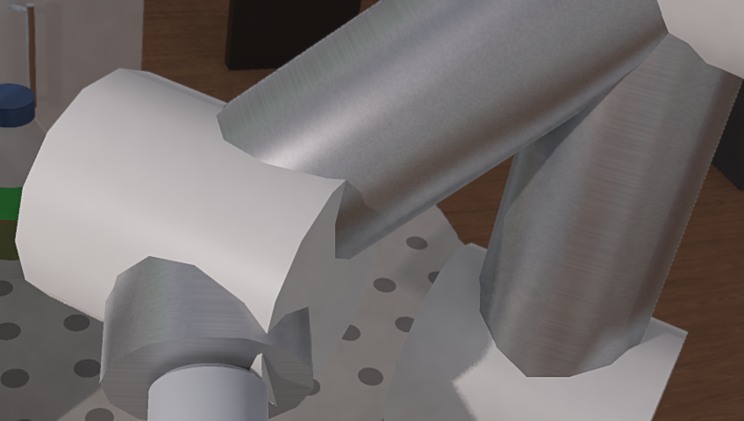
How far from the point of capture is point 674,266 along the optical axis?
2281mm

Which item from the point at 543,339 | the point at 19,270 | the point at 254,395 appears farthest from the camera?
the point at 19,270

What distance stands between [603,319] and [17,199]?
1.232 ft

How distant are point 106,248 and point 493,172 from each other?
207.9cm

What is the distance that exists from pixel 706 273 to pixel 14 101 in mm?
1849

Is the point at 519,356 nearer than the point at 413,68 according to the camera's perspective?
No

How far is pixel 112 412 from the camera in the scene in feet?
2.093

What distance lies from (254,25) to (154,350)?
2271mm

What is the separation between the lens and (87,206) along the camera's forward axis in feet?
1.407

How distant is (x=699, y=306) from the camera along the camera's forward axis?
2.182 meters

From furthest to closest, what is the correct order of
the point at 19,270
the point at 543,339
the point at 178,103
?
the point at 19,270 → the point at 543,339 → the point at 178,103

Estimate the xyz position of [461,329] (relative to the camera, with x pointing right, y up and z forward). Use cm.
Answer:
(4.1, -5.4, 51.6)

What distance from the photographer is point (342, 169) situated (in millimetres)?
422

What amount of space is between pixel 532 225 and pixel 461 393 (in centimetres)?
8.8

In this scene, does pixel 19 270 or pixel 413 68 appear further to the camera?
pixel 19 270

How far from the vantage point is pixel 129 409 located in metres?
0.443

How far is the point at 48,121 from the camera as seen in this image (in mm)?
1707

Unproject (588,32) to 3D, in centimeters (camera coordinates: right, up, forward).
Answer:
(7.9, 6.5, 41.1)

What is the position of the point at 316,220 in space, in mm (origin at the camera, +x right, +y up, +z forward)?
(-20, -4, 411)

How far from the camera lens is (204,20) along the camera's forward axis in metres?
2.861

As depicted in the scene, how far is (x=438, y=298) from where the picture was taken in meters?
0.525

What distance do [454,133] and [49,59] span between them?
1.344m
